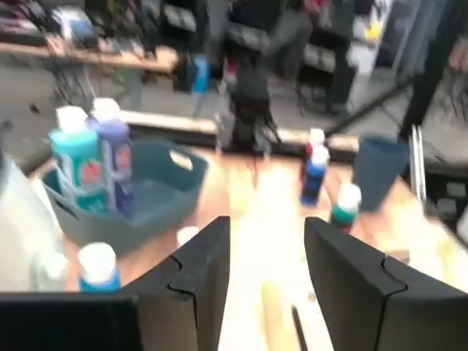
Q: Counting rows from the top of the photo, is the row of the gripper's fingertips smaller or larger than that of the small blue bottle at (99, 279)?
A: smaller
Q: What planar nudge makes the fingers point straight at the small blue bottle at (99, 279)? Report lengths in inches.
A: 5.0 in left; 4.4 in down
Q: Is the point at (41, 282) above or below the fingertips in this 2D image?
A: below
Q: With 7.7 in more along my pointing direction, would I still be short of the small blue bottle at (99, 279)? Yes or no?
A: no
